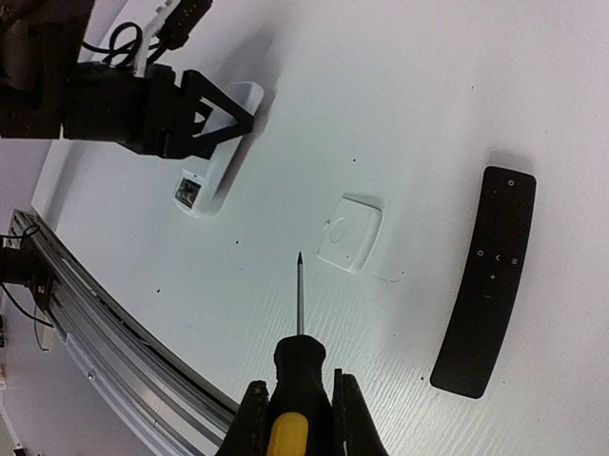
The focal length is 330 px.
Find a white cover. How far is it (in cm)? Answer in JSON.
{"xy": [349, 233], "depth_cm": 23.7}
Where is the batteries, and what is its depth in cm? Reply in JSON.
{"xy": [186, 194], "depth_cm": 29.5}
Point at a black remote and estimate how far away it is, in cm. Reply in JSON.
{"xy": [486, 279], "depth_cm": 18.1}
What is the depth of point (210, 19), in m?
0.379
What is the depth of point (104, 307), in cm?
35.4
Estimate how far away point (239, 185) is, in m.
0.293
